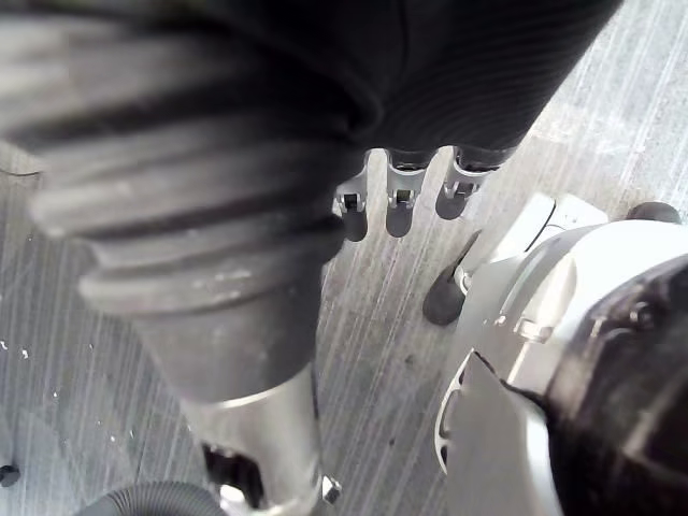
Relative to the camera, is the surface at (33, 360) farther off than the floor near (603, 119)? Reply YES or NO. YES.
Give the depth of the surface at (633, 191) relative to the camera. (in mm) Around 499 millimeters.
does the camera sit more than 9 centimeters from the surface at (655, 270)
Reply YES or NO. YES.
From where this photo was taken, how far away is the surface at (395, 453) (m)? Around 0.579 meters.
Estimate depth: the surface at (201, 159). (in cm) Around 4.7 centimeters.
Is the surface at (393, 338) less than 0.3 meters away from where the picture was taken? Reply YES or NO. NO.
